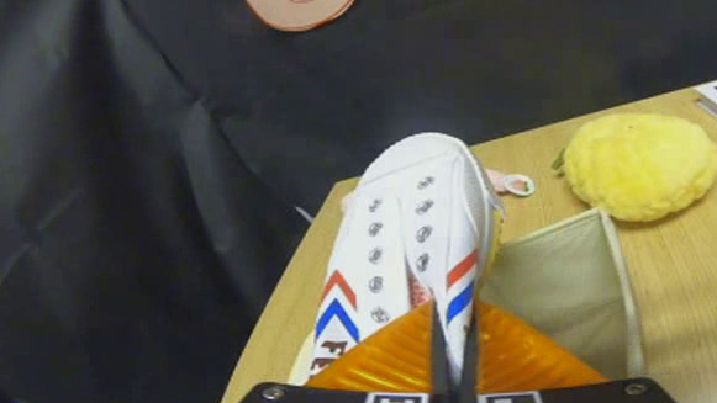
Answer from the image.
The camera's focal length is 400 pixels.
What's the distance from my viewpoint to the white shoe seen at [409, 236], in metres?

0.167

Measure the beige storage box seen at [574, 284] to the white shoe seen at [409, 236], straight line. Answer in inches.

6.4

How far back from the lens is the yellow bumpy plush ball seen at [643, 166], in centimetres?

31.2

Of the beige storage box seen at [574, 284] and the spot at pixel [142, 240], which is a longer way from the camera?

spot at pixel [142, 240]

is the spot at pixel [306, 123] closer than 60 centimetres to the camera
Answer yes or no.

No.

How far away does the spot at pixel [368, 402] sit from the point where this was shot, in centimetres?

7.8

